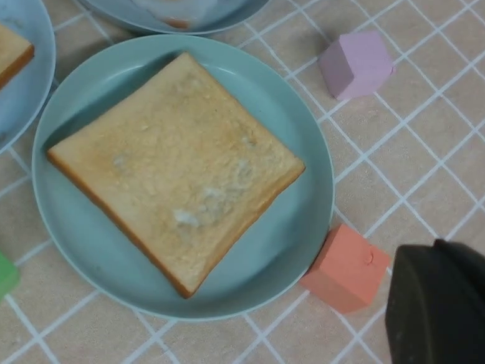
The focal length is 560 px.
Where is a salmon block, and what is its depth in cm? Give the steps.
Position in the image: (346, 277)
Opposite edges: (327, 304), (367, 240)
Apparent size = sqrt((367 - 327)^2 + (304 - 240)^2) = 75 px
True size: about 4.6 cm
Depth = focal length * true size / apparent size = 560 * 4.6 / 75 = 34.3 cm
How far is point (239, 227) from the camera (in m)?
0.33
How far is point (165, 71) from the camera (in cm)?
36.3
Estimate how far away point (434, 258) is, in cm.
10.7
